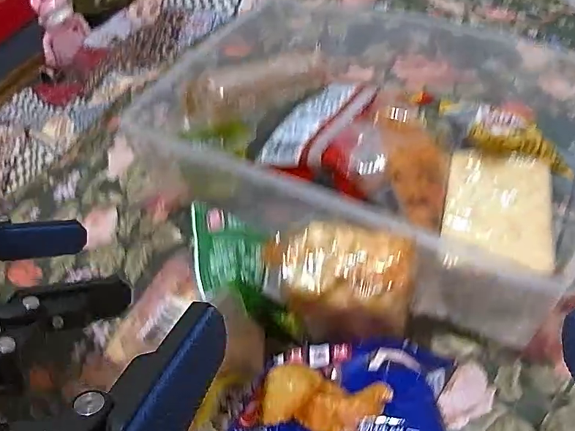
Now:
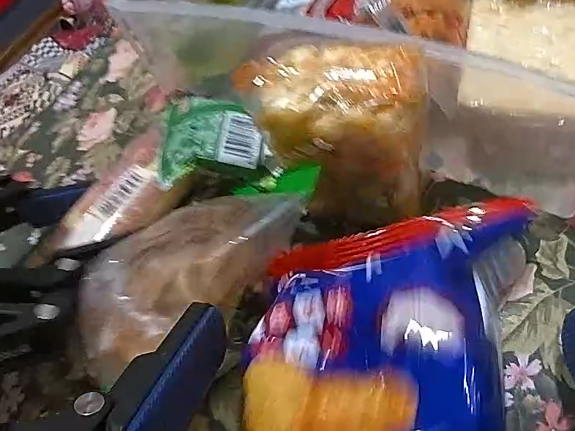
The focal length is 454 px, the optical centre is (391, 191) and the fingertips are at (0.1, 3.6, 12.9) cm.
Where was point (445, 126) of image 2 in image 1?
[424, 276]
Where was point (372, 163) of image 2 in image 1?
[372, 326]
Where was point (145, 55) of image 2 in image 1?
[143, 157]
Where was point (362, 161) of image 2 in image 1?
[363, 324]
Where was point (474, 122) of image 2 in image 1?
[448, 277]
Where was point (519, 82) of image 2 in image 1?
[489, 265]
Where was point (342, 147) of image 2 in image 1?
[348, 315]
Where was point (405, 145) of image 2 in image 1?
[399, 317]
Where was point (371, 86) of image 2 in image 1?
[376, 276]
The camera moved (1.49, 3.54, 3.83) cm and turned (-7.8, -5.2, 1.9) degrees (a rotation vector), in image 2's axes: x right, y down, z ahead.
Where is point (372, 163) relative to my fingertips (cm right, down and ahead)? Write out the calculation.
In image 1: (372, 326)
Lens distortion: small
With the camera's turn undone = (372, 326) rotated by (7.8, 5.2, -1.9) degrees = (417, 261)
Shift in y = 261 - 163 = 98 px
Pixels from centre = 261 - 191 = 70 px
Depth = (focal length · move down - pixels from centre · move ahead) / shift = (454 · 3.54 - 70 · 3.83) / 98 = (1607.16 - 268.1) / 98 = 1339.06 / 98 = 13.7 cm
Right of the camera = (x - centre x) · depth / focal length = (372 - 391) · 13.7 / 454 = -0.6 cm
Down from the camera = (y - centre y) · depth / focal length = (163 - 191) · 13.7 / 454 = -0.8 cm
From the fingertips = (right, down, depth) - fingertips = (-0.6, -0.8, 13.7) - (0.1, 3.6, 12.9) = (-0.7, -4.4, 0.8) cm
If I closed now, would that point be between the fingertips? no
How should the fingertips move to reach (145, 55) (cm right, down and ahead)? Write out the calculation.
In image 1: (143, 157)
Lens distortion: too large to triangulate
Depth by eye ≈ 23.0 cm
Right of the camera ≈ -14.5 cm
Down from the camera ≈ -8.1 cm
From the fingertips = (right, down, depth) - fingertips = (-14.5, -8.1, 23.0) - (0.1, 3.6, 12.9) = (-14.6, -11.7, 10.1) cm
If I closed now, would that point be between the fingertips? no
